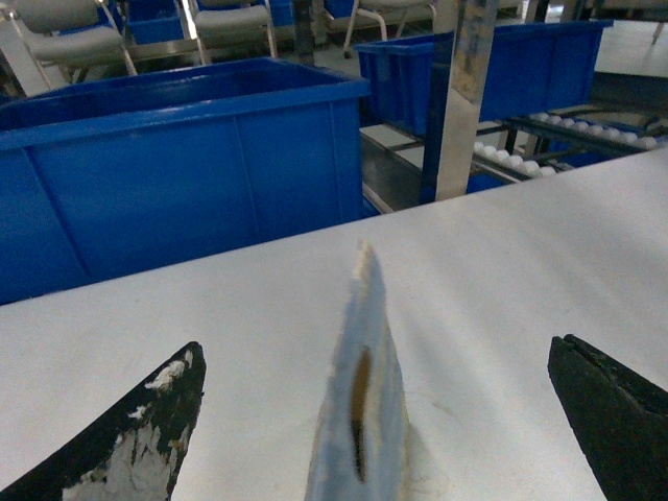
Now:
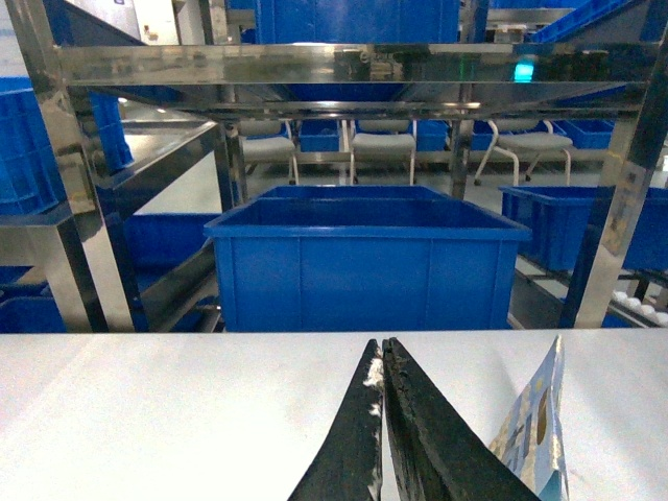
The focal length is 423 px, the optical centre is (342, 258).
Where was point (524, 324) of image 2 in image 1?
[391, 204]
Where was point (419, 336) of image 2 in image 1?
[238, 255]
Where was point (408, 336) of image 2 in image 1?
[223, 258]
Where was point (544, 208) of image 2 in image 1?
[401, 61]
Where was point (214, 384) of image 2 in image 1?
out of view
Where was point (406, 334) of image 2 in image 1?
[220, 256]
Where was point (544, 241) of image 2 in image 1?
[407, 103]
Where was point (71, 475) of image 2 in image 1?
out of view
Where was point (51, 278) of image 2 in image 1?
out of view
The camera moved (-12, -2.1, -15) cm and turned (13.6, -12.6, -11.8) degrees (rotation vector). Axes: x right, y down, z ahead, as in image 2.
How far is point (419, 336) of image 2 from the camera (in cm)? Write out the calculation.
Match in image 1: (238, 255)
Lens distortion: small
Corrected for the turn = (238, 255) rotated by (-13.6, 12.6, 11.8) degrees = (324, 344)
Parallax in x = 324 - 419 = -95 px
Pixels from centre = 324 - 342 = -18 px
Depth = (focal length * move right - pixels from centre * move ahead) / parallax = (423 * (-12) - (-18) * (-15)) / (-95) = (-5076 - 270) / (-95) = -5346 / (-95) = 56.3 cm
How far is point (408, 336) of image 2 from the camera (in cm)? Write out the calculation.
Match in image 1: (223, 258)
Lens distortion: small
Corrected for the turn = (223, 258) rotated by (-13.6, 12.6, 11.8) degrees = (309, 343)
Parallax in x = 309 - 408 = -99 px
Pixels from centre = 309 - 342 = -33 px
Depth = (focal length * move right - pixels from centre * move ahead) / parallax = (423 * (-12) - (-33) * (-15)) / (-99) = (-5076 - 495) / (-99) = -5571 / (-99) = 56.3 cm
